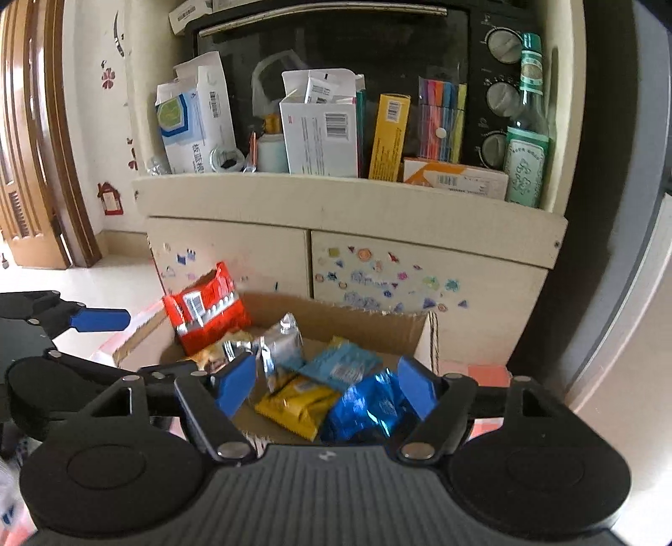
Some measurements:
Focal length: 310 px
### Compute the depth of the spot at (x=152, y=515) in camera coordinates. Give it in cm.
3.4 centimeters

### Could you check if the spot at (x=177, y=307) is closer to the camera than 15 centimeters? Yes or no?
No

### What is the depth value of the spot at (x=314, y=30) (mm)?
274 millimeters

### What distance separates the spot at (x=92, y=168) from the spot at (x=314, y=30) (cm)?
123.2 centimeters

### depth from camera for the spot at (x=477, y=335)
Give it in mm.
336 millimeters

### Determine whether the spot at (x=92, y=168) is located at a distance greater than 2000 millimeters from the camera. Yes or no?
No

